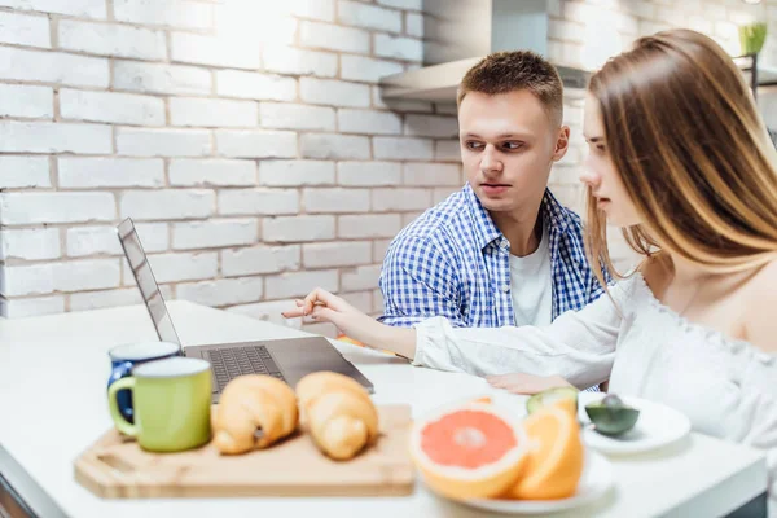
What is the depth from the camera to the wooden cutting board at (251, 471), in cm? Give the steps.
Edges: (73, 463), (411, 459)
Real size parallel to the image plane ≈ 34.9 cm
Size in the image = √((411 − 73)² + (463 − 459)²) = 338 px
Focal length ≈ 710 px
Distance from the camera = focal length × real size / size in the image = 710 × 34.9 / 338 = 73.3 cm
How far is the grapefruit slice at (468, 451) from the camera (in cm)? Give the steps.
Edges: (410, 451), (528, 451)
Real size parallel to the image plane ≈ 11.3 cm
Size in the image = 528 − 410 = 118 px
Distance from the camera = focal length × real size / size in the image = 710 × 11.3 / 118 = 68.0 cm
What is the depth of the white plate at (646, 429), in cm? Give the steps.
Edges: (580, 417), (691, 429)
Real size parallel to the image plane ≈ 13.4 cm
Size in the image = √((691 − 580)² + (429 − 417)²) = 112 px
Distance from the camera = focal length × real size / size in the image = 710 × 13.4 / 112 = 84.9 cm
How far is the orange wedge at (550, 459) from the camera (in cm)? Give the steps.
Edges: (546, 407), (546, 500)
Real size parallel to the image plane ≈ 8.6 cm
Size in the image = 500 − 407 = 93 px
Distance from the camera = focal length × real size / size in the image = 710 × 8.6 / 93 = 65.7 cm
